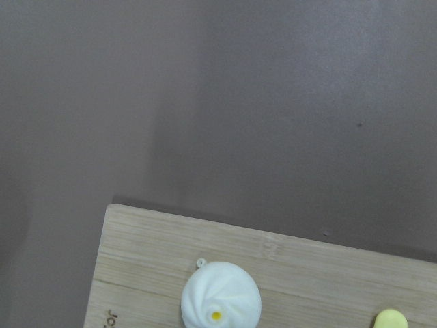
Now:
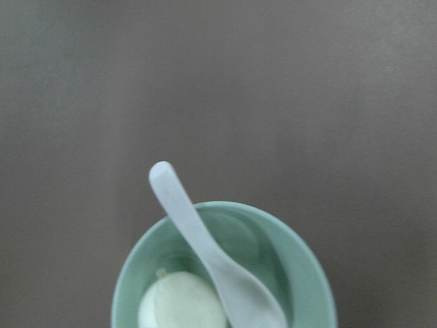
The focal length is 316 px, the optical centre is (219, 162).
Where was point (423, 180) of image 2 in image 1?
[58, 176]
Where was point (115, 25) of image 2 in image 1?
out of view
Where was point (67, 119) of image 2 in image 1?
out of view
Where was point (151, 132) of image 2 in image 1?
out of view
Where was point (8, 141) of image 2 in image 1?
out of view
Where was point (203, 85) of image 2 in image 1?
out of view
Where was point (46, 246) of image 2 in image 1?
out of view
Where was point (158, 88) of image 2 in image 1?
out of view
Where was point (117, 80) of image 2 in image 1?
out of view
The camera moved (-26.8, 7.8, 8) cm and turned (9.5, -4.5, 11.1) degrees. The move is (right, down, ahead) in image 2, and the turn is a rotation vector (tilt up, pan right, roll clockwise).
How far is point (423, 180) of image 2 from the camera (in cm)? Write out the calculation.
Same point in image 1: (58, 176)
Lens distortion: small
Corrected for the turn = (58, 176) rotated by (-9.5, 4.5, -11.1) degrees = (95, 256)
Shift in x = 95 − 423 = -328 px
Pixels from centre = 95 − 219 = -124 px
Depth = (focal length × move right − pixels from centre × move ahead) ÷ shift = (316 × (-26.8) − (-124) × 8) ÷ (-328) = (-8468.8 − (-992)) ÷ (-328) = -7476.8 ÷ (-328) = 22.8 cm
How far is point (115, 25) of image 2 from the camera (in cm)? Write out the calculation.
Same point in image 1: out of view, so can't triangulate
Estimated depth ≈ 33.5 cm
